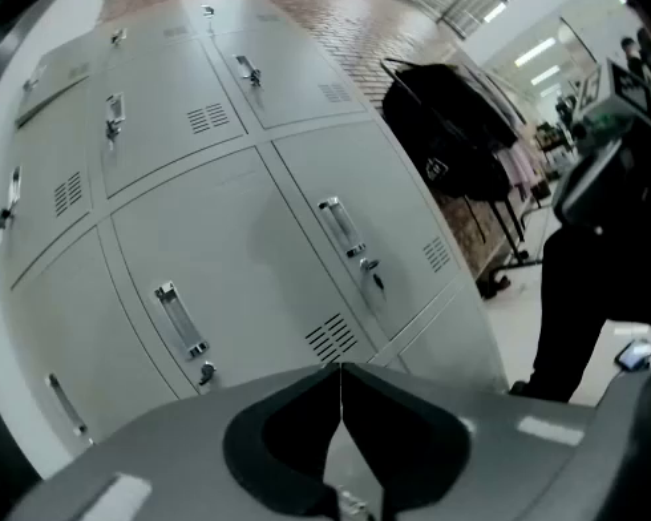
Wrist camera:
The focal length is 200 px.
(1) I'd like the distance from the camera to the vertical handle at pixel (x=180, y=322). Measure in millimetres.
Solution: Roughly 242 mm from the viewpoint.
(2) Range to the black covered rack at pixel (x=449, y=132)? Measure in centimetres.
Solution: The depth is 66.0 cm.
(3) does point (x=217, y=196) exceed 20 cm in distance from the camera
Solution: Yes
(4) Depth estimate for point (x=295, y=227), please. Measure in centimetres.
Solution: Approximately 31.8 cm.
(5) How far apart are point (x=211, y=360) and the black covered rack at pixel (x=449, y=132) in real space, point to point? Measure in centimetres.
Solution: Just about 103.2 cm.
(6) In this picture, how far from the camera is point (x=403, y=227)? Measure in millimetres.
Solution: Its depth is about 384 mm.
